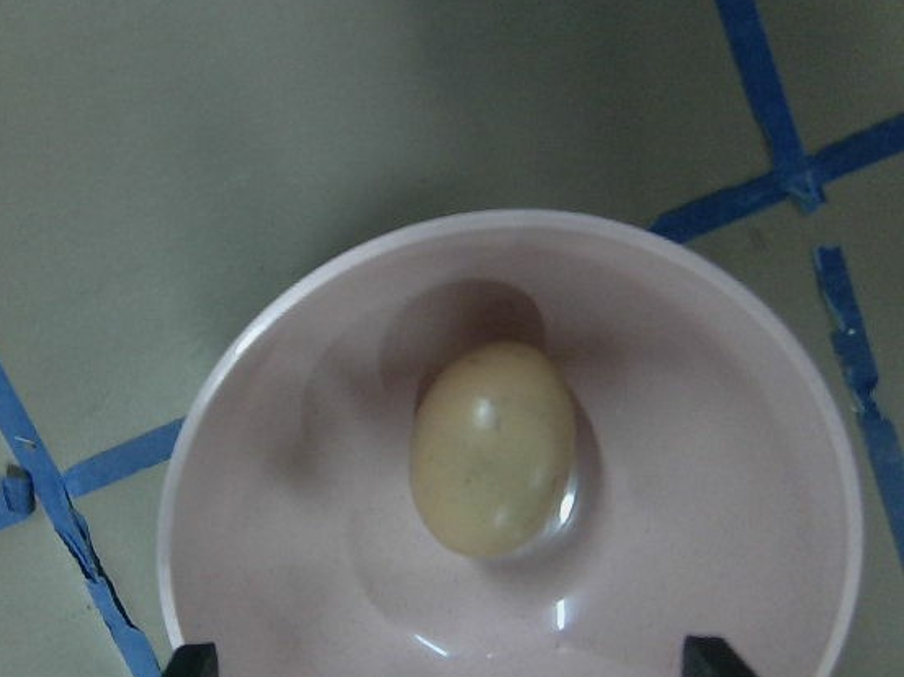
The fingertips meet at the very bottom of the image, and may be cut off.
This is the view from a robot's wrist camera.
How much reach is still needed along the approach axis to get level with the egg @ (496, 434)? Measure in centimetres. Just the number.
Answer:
3.4
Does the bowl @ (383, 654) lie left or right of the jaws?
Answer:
left
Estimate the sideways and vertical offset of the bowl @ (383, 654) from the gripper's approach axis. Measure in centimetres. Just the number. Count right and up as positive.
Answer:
-1.3, -2.5
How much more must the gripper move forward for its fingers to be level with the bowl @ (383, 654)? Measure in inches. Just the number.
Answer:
2.1
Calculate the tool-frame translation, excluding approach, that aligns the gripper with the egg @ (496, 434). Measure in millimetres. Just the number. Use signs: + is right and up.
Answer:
+15, +43
